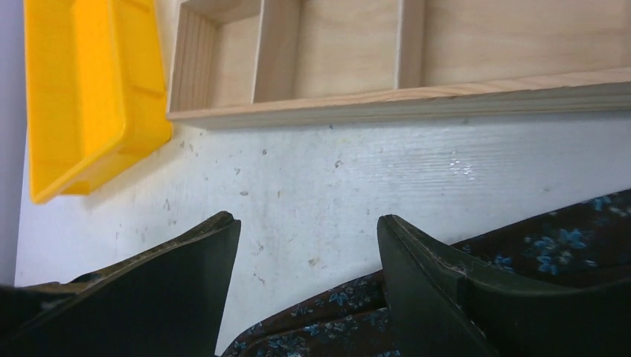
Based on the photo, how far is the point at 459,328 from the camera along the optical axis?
68 mm

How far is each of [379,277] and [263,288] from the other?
127 millimetres

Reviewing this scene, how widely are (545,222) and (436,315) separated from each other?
0.454 ft

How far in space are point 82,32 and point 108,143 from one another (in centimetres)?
32.8

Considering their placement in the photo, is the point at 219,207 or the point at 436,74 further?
the point at 219,207

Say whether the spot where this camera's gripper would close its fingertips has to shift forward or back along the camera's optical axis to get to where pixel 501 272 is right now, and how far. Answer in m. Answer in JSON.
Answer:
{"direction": "back", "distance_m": 0.071}

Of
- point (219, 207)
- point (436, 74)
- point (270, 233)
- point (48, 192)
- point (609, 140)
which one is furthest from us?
point (48, 192)

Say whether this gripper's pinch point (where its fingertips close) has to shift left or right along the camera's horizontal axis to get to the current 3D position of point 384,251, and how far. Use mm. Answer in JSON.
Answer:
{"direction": "right", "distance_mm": 33}

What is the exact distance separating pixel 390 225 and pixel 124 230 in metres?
0.40

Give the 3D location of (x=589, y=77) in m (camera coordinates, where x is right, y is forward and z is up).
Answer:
(0.120, 0.138, 0.044)

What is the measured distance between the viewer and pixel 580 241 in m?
0.17

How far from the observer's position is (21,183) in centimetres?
64.8

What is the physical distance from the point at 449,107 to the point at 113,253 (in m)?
0.44

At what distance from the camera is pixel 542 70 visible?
0.610ft

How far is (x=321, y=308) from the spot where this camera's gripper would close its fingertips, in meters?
0.09

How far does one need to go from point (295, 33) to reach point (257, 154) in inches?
4.43

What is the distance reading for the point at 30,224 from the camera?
1.937ft

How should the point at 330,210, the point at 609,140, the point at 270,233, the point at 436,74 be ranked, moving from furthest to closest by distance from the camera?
the point at 270,233 > the point at 330,210 > the point at 436,74 > the point at 609,140

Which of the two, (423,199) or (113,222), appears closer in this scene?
(423,199)

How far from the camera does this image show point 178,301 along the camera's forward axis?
0.09 metres

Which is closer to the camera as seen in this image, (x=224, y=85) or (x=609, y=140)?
(x=609, y=140)

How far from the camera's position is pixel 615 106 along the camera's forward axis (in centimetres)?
16.3

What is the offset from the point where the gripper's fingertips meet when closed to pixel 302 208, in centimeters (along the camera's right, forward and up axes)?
(-0.6, 12.3, -0.7)

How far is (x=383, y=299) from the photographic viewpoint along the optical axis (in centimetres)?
20.0

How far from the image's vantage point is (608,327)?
38 mm

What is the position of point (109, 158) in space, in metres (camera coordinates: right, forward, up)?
(-0.228, 0.357, 0.021)

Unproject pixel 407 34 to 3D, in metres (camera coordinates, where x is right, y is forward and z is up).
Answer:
(0.057, 0.195, 0.087)
